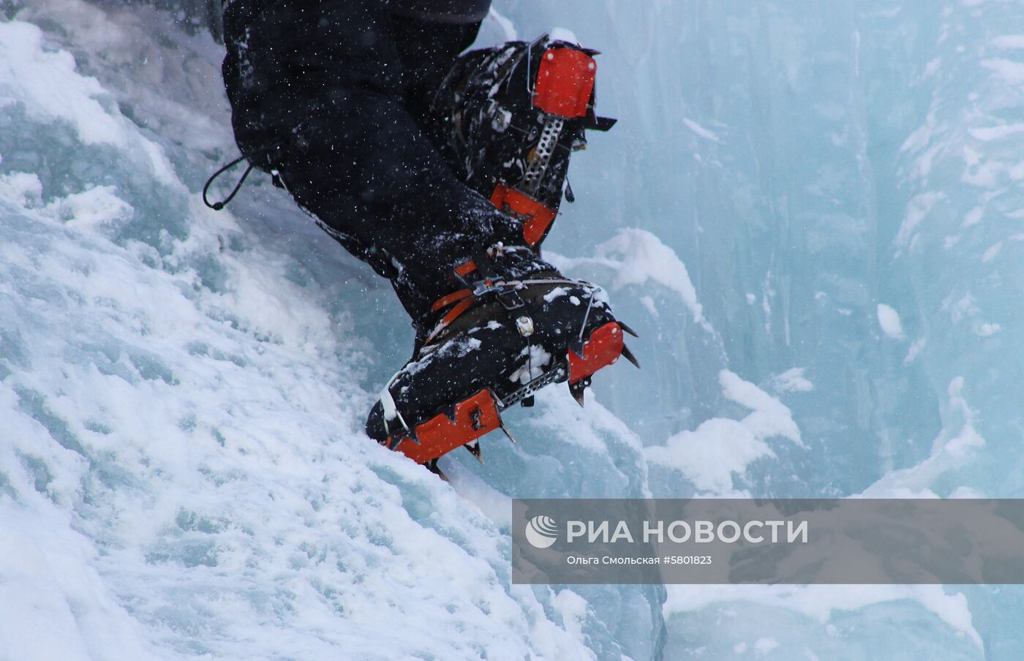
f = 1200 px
* **farther one between the black lace loop located at column 241, row 180 and the snow-covered boot located at column 494, row 355:** The black lace loop.
* **bigger of the snow-covered boot located at column 494, row 355 and the black lace loop located at column 241, row 180:** The snow-covered boot.
